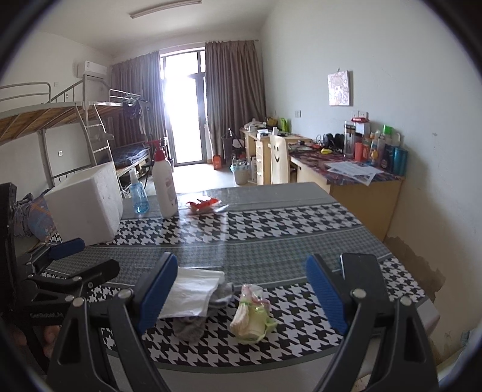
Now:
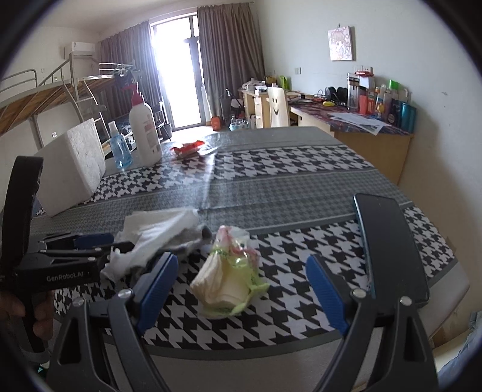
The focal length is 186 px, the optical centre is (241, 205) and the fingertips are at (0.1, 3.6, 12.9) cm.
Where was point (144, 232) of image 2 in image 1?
[185, 287]
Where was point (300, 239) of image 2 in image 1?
[298, 291]
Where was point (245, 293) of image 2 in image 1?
[263, 328]
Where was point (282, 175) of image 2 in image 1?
[284, 237]
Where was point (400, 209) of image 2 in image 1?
[377, 262]
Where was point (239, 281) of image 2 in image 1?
[259, 321]
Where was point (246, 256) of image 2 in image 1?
[263, 305]
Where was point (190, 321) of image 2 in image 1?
[223, 348]
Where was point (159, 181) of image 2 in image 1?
[180, 235]
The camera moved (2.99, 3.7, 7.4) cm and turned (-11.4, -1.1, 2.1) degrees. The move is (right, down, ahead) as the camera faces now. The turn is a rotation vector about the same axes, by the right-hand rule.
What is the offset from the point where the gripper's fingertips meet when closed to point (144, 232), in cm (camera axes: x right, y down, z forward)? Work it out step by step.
Same point in image 1: (185, 287)
Lens distortion: too large to triangulate
Depth ≈ 16.6 cm
Right of the camera ≈ -9.7 cm
Down from the camera ≈ 2.7 cm
Offset = (right, down, depth) − fingertips = (-9.7, 2.7, 16.6) − (0.1, 3.6, 12.9) = (-9.8, -0.9, 3.7) cm
Would the fingertips close on that exact spot? no
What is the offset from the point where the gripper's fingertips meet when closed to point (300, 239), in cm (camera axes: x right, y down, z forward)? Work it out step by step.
Same point in image 1: (298, 291)
Lens distortion: too large to triangulate
Depth ≈ 18.7 cm
Right of the camera ≈ 6.3 cm
Down from the camera ≈ 3.6 cm
Offset = (right, down, depth) − fingertips = (6.3, 3.6, 18.7) − (0.1, 3.6, 12.9) = (6.2, 0.0, 5.8) cm
Would the fingertips close on that exact spot? no
